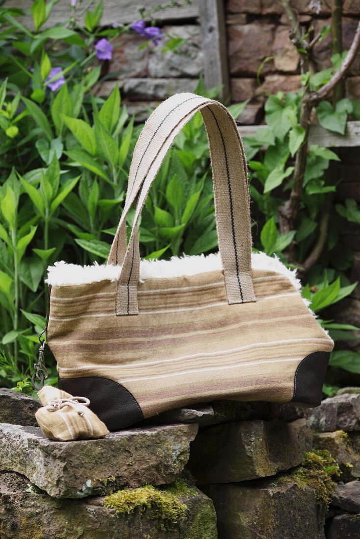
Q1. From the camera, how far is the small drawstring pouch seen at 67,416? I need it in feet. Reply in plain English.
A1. The camera is separated from the small drawstring pouch seen at 67,416 by 4.2 ft.

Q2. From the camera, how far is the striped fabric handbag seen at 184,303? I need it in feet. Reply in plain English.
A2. The camera is separated from the striped fabric handbag seen at 184,303 by 4.9 ft.

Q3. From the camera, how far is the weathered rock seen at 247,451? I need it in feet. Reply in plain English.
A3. The camera is separated from the weathered rock seen at 247,451 by 4.7 ft.

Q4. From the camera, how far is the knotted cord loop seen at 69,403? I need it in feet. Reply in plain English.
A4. The camera is separated from the knotted cord loop seen at 69,403 by 4.3 ft.

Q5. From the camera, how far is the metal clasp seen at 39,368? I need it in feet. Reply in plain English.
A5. The camera is separated from the metal clasp seen at 39,368 by 4.6 ft.

